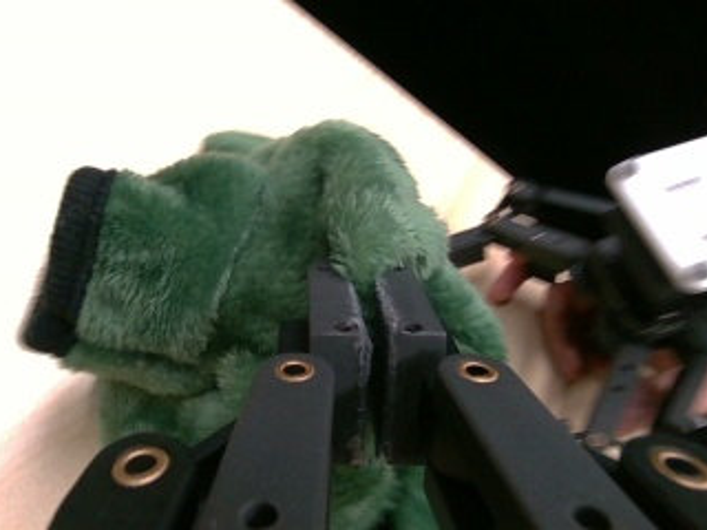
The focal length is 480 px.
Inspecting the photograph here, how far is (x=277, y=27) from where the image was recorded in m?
0.359

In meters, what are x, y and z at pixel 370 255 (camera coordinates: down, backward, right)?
(-0.002, -0.102, 0.003)

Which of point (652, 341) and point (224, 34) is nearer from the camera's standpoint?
point (652, 341)

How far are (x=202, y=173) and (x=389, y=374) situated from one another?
6.8 cm

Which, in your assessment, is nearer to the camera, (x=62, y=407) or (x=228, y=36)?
(x=62, y=407)

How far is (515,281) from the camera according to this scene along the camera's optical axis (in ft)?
0.849

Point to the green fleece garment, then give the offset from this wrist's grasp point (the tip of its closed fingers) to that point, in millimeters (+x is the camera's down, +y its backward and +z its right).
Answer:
(288,232), offset (-16, -7, -17)

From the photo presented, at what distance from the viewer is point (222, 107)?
0.280 m

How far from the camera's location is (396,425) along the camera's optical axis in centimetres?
8.3

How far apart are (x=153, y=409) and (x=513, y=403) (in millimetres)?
105

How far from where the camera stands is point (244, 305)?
11.8 centimetres

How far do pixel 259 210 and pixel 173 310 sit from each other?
0.033 meters

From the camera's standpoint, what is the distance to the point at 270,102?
30.5 cm

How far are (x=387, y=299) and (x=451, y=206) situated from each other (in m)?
0.257

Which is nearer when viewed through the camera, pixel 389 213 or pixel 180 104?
pixel 389 213

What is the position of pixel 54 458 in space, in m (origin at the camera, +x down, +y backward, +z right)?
(0.062, -0.145, -0.096)

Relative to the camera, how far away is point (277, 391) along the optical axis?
0.216 feet

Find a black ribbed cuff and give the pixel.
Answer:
[67, 259]

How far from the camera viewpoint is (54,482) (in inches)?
5.59
